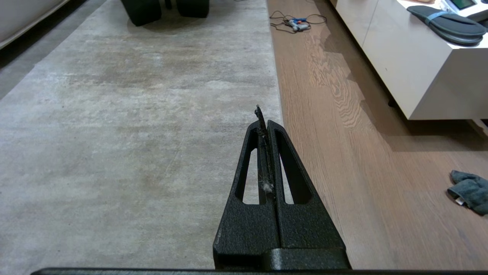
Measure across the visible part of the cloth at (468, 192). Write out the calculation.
Physical size ~ 11.8 cm
Edges: (466, 206), (472, 173)
Size in pixels = sqrt((472 - 466)**2 + (206 - 173)**2) = 34 px
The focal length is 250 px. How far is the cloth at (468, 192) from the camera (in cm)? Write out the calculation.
Depth = focal length * physical size / size in pixels = 250 * 11.8 / 34 = 86.8 cm
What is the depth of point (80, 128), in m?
1.100
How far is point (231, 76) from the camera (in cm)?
135.1
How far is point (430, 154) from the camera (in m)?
0.976
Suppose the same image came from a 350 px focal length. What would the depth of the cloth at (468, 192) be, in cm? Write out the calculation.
Depth = focal length * physical size / size in pixels = 350 * 11.8 / 34 = 121.5 cm
